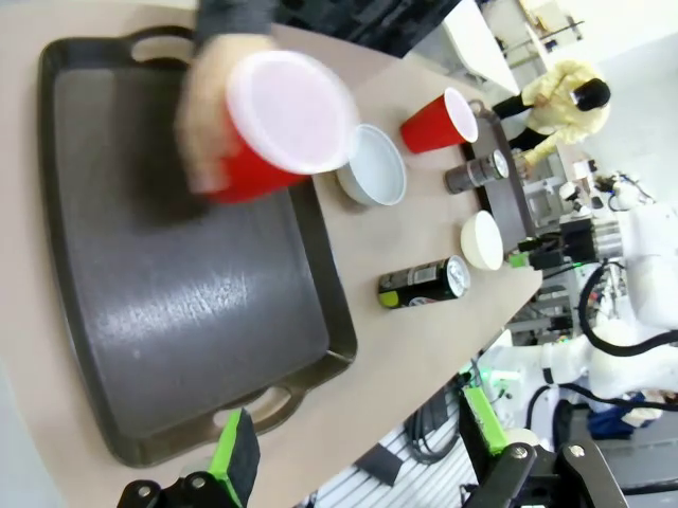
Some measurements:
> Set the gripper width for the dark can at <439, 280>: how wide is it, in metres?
Just about 0.048 metres.
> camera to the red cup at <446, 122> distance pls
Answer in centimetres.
The red cup at <446, 122> sits about 55.9 centimetres away.
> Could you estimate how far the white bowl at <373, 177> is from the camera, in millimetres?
560 millimetres.
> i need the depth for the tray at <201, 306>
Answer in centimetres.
Somewhere near 36.1 centimetres.
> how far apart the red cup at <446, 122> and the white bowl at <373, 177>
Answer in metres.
About 0.151 metres.
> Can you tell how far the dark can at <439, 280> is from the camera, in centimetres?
The dark can at <439, 280> sits about 43.6 centimetres away.
